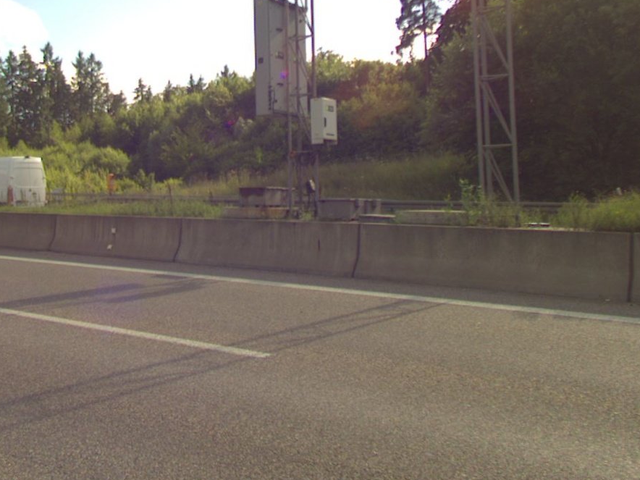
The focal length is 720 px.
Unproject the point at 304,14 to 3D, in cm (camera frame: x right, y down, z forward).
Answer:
(-27, -387, 1274)

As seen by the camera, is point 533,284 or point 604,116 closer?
point 533,284

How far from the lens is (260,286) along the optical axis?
10.5 m

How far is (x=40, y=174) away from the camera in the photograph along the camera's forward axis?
26.0 metres

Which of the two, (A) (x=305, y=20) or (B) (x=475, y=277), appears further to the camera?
(A) (x=305, y=20)

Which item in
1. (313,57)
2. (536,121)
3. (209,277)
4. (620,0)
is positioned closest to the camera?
(209,277)

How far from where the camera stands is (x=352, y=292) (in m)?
9.89

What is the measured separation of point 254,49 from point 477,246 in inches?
193

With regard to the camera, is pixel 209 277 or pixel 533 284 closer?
pixel 533 284

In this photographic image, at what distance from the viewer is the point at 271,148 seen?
51.6m

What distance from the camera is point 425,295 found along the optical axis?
982cm

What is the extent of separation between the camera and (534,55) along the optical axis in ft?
103

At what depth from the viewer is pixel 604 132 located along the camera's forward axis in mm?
30768

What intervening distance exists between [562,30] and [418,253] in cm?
2278

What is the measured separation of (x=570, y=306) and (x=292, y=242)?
4222mm

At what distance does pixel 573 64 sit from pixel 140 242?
22180 millimetres

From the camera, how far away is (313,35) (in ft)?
41.4

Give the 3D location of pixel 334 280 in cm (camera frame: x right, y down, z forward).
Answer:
(17, 57, 1095)

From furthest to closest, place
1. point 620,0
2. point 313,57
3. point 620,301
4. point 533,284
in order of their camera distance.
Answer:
point 620,0 → point 313,57 → point 533,284 → point 620,301

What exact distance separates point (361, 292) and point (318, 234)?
2.09 meters

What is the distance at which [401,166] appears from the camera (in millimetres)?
41632

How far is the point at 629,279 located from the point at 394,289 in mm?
2691

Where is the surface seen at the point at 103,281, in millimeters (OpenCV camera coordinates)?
(-3263, 642, 10658)
